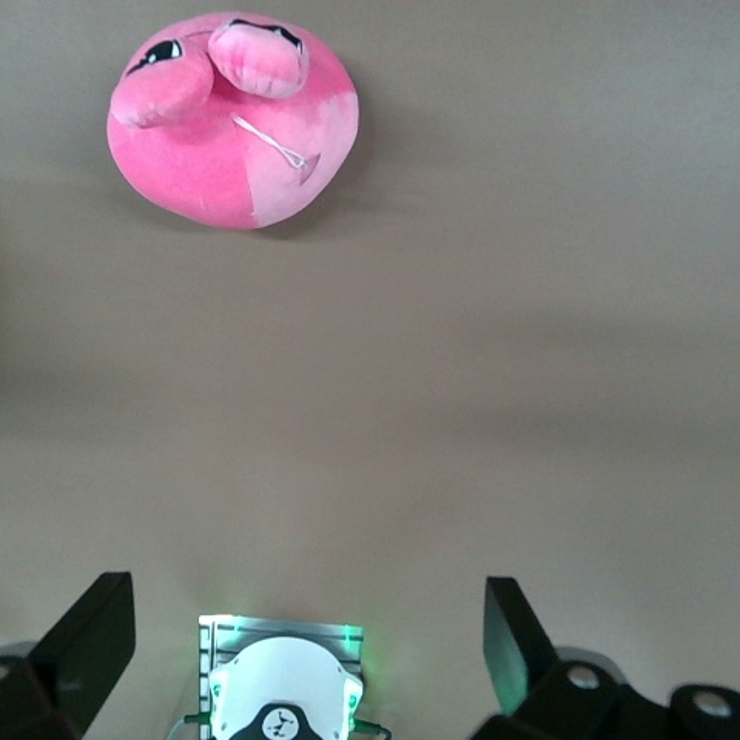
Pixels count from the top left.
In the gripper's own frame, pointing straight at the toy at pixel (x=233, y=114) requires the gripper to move up.
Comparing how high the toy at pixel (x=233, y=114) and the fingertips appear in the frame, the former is higher.
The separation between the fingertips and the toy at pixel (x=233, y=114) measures 12 in.
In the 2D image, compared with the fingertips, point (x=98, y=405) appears higher.
